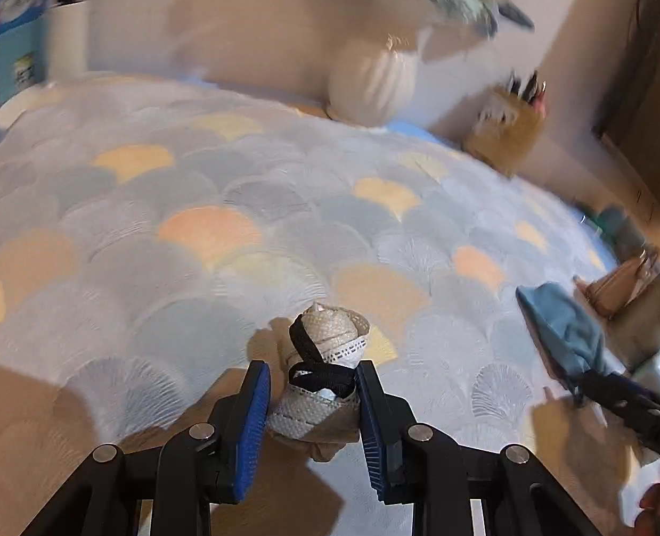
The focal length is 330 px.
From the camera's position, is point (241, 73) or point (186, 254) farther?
point (241, 73)

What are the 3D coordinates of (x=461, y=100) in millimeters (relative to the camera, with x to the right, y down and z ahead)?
(193, -245, 406)

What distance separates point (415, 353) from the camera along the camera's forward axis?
0.516 feet

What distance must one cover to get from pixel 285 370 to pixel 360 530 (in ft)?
0.234

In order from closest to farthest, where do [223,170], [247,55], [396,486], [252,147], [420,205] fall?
[396,486] < [223,170] < [252,147] < [420,205] < [247,55]

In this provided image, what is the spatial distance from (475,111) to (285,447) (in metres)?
0.499

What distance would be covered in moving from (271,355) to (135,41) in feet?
1.284

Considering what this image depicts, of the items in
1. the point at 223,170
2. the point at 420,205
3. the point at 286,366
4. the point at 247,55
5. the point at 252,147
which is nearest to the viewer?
the point at 286,366

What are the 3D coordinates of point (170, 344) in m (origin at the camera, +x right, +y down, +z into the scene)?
(-0.064, 0.030, 0.119)

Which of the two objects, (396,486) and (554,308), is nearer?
(396,486)

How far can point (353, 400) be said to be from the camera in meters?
0.106

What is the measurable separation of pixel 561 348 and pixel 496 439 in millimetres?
94

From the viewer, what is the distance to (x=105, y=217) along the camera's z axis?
0.482 feet

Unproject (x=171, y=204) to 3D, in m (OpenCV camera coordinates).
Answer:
(-0.090, -0.038, 0.169)

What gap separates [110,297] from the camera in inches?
4.73

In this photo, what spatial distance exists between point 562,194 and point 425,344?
0.647 meters

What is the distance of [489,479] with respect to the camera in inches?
2.48

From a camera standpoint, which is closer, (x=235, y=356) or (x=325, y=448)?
(x=325, y=448)

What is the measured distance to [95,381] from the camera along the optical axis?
95 mm

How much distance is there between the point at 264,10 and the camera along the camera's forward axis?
0.927 ft

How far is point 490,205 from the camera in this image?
1.029 ft

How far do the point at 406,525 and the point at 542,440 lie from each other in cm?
10.6

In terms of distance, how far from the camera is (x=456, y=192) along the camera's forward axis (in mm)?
299
